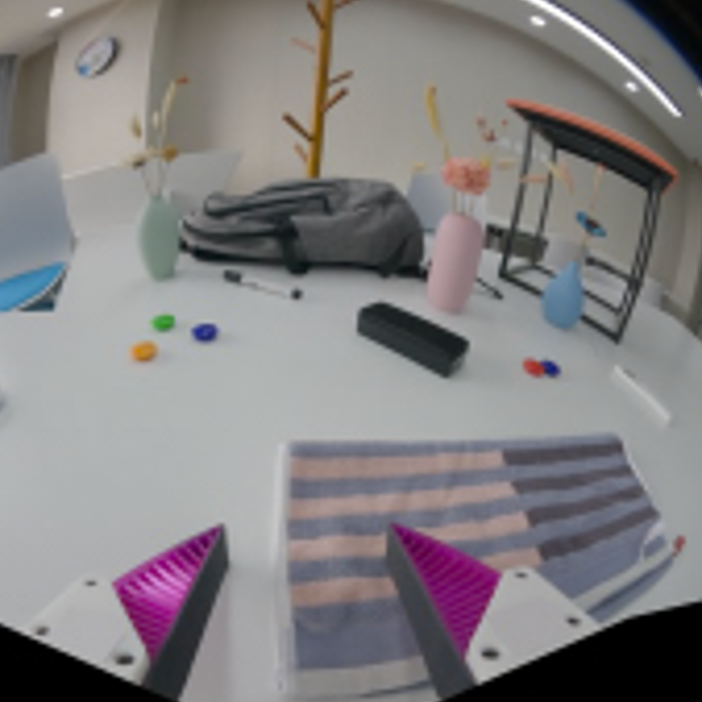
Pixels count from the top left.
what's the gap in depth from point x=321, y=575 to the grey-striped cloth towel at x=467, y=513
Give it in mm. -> I'd say 50 millimeters.
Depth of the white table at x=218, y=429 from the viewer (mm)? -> Approximately 271 millimeters.
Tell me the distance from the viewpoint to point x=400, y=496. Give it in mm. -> It's about 231 millimeters away.
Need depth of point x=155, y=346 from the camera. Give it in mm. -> Depth: 349 millimeters.
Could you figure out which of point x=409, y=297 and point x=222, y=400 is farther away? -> Point x=409, y=297 is the more distant one.
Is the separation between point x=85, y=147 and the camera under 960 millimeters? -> no
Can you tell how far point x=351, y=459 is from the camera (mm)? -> It's 248 millimeters away.
